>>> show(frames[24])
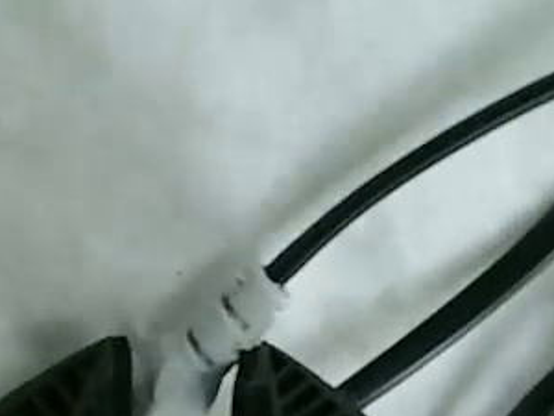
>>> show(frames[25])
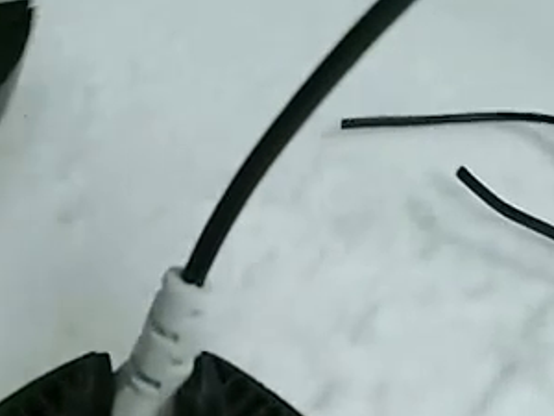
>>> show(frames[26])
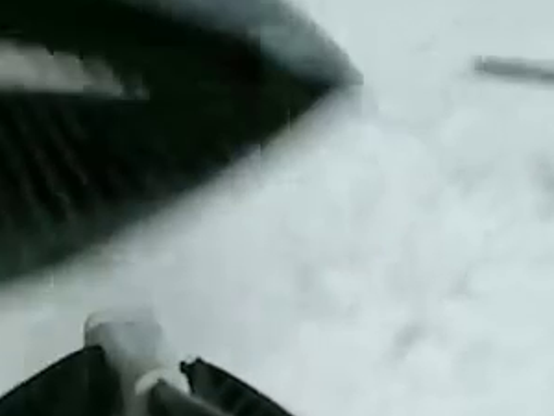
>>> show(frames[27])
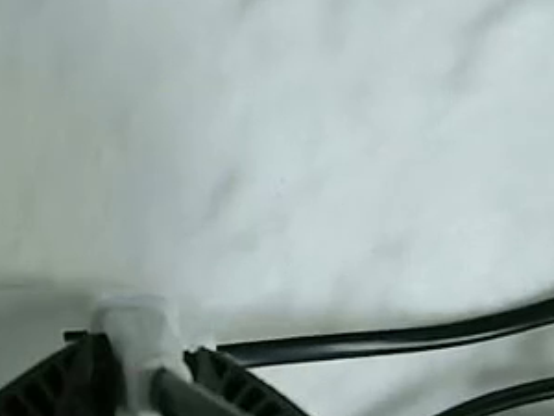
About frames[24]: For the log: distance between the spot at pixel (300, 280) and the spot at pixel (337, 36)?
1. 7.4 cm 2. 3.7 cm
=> 2
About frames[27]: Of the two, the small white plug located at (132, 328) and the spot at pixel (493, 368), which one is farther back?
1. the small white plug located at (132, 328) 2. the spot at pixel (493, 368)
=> 2
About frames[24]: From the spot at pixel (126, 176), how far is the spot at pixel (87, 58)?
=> 1.7 cm
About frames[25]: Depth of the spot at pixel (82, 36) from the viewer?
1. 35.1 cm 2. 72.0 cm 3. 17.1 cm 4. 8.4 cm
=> 1
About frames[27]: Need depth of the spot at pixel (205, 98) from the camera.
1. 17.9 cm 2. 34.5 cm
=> 1
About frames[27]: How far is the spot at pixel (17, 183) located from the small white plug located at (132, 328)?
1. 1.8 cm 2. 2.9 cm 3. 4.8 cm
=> 3
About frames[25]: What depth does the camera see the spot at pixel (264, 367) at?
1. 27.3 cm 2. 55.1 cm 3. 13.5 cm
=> 1
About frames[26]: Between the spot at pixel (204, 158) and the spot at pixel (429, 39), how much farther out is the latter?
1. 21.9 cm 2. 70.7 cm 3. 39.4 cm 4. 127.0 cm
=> 1
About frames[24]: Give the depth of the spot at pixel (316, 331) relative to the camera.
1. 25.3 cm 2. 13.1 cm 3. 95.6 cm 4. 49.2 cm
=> 2
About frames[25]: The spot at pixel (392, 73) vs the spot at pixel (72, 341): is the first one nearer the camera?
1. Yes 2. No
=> 2
